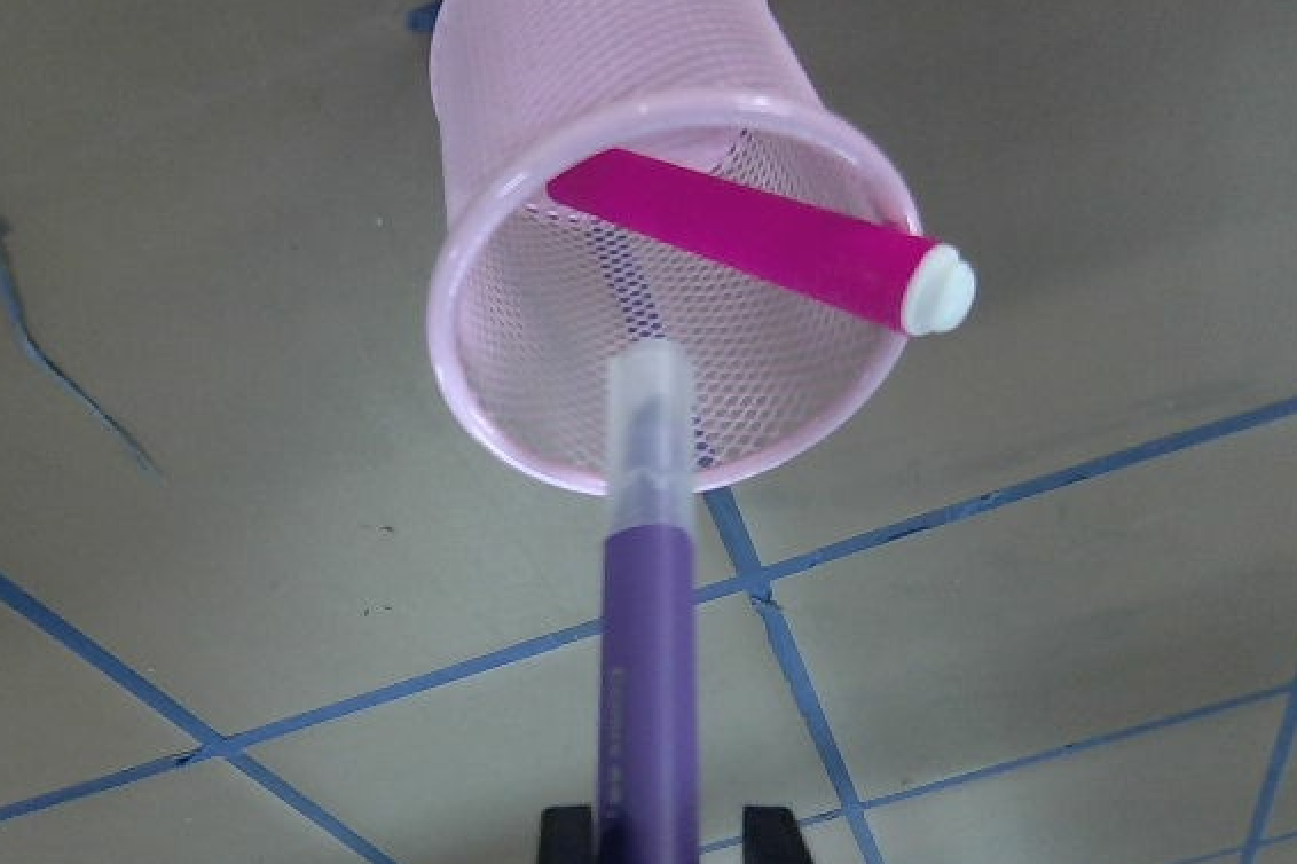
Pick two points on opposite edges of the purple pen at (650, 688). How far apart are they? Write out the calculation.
True span ≈ 1.3 cm
Endpoints: (601, 688), (693, 688)
Span in pixels = 693 - 601 = 92 px
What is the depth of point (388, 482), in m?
0.351
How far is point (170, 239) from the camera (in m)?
0.275
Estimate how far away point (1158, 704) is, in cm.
54.0
